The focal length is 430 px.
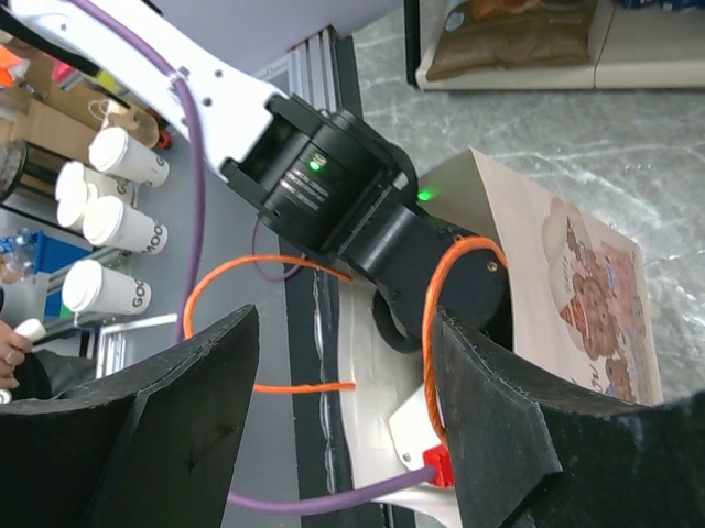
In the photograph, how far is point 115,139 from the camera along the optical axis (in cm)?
80.9

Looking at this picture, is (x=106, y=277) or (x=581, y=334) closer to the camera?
(x=581, y=334)

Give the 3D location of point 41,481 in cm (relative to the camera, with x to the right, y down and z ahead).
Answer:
(-3.9, 2.7, 5.3)

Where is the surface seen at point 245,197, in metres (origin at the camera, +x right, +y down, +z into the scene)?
(-0.068, -0.038, 0.253)

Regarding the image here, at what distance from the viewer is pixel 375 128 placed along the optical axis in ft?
2.140

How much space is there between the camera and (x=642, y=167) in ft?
1.495

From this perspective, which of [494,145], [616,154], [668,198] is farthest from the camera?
[494,145]

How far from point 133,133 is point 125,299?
349 mm

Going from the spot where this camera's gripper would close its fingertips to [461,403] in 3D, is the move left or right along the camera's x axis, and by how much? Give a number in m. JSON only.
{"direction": "right", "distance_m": 0.030}

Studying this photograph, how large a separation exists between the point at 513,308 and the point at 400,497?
125 mm

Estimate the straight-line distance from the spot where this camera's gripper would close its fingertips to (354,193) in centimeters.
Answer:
11.9

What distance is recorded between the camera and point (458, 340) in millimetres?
109

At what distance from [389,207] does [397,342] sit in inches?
3.30

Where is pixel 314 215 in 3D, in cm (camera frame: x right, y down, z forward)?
(-2.7, -2.7, 25.1)

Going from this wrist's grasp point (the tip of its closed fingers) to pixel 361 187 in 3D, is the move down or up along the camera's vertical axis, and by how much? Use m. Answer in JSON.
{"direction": "up", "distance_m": 0.062}

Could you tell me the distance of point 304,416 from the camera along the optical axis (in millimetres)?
571

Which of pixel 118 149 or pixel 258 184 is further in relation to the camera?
pixel 118 149

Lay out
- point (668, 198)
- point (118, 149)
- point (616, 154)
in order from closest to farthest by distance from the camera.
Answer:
1. point (668, 198)
2. point (616, 154)
3. point (118, 149)

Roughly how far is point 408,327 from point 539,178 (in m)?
0.380

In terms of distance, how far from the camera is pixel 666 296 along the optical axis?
1.358 ft

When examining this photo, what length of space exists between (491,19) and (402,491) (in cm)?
52.4

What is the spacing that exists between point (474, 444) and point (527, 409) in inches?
1.35

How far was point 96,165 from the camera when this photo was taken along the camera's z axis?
2.688ft

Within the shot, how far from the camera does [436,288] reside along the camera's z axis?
0.200 m

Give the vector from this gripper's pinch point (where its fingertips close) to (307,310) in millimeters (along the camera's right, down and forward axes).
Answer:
(-69, 51, 465)

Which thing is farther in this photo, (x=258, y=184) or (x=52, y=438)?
(x=258, y=184)

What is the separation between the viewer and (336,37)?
765 mm
